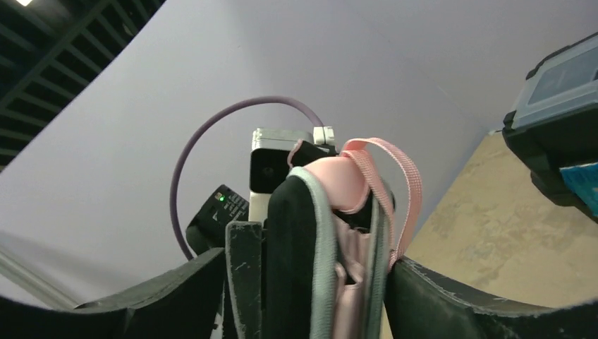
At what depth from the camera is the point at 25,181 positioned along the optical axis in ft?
2.42

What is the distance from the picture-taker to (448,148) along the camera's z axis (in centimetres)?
87.5

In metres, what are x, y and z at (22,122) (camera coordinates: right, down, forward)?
(-2.097, -0.380, 2.252)

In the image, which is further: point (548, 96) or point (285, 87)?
point (285, 87)

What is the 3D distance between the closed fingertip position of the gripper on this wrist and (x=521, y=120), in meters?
0.41

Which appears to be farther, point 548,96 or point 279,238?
point 548,96

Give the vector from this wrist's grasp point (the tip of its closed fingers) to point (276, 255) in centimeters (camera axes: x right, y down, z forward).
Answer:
(-1.0, -0.1, -1.3)

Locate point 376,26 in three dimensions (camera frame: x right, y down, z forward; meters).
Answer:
(0.198, -0.400, 0.829)

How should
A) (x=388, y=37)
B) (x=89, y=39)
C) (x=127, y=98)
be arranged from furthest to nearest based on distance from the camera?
(x=89, y=39)
(x=388, y=37)
(x=127, y=98)

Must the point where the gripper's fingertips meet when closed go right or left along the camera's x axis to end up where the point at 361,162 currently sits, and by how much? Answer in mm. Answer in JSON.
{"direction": "right", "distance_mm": 27}

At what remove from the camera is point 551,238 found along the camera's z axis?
0.50 meters

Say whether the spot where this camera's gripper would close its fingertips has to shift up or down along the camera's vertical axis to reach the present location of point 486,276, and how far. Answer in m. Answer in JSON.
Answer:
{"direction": "down", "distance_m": 0.152}

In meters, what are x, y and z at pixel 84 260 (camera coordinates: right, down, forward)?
(-0.550, 0.218, 0.756)

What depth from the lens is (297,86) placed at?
0.82 meters

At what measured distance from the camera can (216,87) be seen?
31.43 inches

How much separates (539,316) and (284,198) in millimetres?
97

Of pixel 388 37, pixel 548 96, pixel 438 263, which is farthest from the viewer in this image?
pixel 388 37

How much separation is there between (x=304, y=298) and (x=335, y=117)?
747 mm

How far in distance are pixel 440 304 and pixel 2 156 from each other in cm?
322.3

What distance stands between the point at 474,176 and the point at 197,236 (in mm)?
754

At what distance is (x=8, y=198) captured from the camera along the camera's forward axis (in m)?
0.73

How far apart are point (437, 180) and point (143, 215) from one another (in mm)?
800

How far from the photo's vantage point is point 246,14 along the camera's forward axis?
808mm

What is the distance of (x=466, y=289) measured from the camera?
8.6cm

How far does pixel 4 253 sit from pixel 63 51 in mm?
1987

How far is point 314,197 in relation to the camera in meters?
0.12

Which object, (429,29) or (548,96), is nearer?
(548,96)
